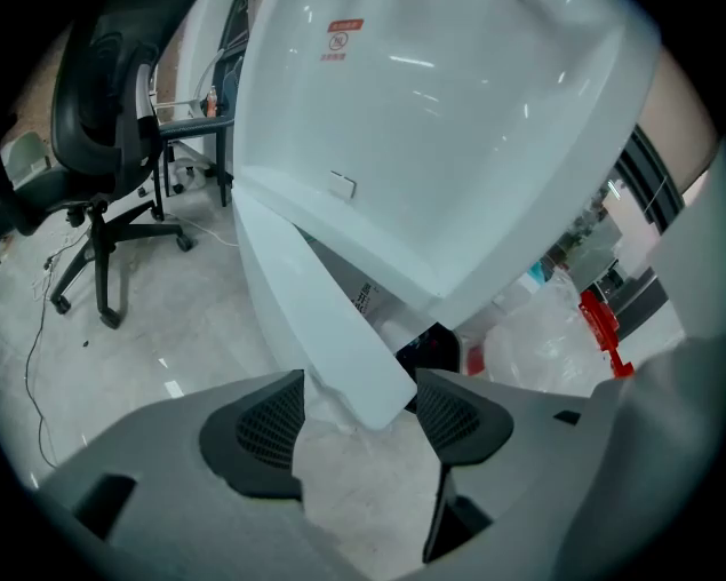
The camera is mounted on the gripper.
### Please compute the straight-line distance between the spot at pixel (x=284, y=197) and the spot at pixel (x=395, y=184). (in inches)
Looks like 3.8 in.

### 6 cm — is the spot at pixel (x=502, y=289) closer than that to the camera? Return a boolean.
False

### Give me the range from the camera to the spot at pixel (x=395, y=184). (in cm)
Roughly 11.6 cm from the viewpoint.

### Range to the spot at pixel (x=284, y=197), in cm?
13.5 cm from the camera.

